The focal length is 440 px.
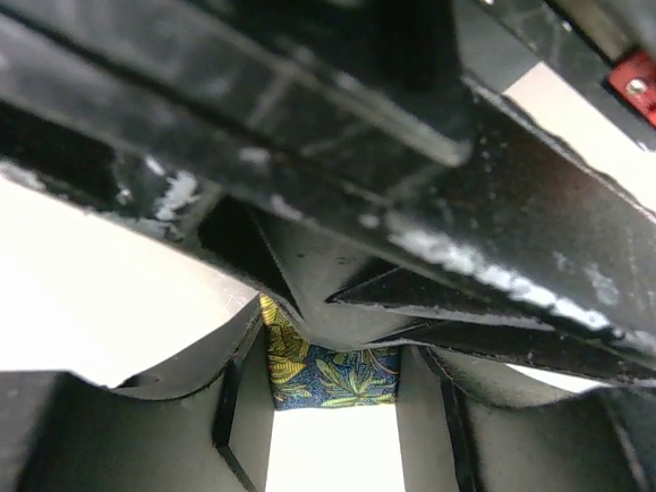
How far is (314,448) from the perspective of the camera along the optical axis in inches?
7.07

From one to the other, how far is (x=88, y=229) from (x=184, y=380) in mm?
101

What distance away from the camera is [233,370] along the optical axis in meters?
0.08

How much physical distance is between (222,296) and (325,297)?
8.4 centimetres

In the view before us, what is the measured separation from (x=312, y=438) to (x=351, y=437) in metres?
0.02

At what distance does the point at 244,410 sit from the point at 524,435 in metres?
0.06

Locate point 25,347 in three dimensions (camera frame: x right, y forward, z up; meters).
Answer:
(-0.115, 0.168, -0.039)

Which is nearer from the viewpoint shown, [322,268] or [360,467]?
[322,268]

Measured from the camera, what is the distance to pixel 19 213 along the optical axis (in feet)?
0.49

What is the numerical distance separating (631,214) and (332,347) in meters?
0.07

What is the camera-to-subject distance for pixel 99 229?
151 mm

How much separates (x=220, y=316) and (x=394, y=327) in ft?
0.28

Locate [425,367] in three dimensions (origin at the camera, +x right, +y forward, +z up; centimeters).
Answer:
(1.9, 8.4, -2.3)

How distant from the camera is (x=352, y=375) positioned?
12.1 centimetres

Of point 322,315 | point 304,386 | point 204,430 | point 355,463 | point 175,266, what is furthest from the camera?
point 355,463

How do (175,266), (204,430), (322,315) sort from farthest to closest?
(175,266) > (322,315) > (204,430)

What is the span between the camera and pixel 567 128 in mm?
135

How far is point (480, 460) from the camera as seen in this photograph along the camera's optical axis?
0.189 ft

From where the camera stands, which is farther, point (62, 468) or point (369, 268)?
point (369, 268)

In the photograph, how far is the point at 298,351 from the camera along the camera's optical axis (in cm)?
11.8

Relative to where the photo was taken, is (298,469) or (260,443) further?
(298,469)

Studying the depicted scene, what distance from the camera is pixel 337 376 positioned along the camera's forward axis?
0.398ft

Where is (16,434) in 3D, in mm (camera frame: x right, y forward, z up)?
(-23, 32, -14)
